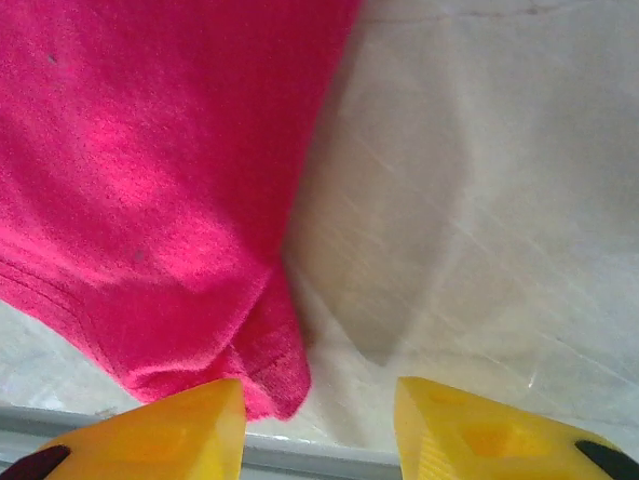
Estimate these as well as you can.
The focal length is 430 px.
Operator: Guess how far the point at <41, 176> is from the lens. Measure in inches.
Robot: 3.6
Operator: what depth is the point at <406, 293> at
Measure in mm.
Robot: 84
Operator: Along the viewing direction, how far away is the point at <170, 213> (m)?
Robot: 0.083
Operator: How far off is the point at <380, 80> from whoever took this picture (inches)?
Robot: 2.6
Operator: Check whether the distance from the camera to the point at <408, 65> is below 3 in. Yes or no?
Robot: yes
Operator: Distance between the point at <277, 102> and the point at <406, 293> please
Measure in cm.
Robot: 4.3
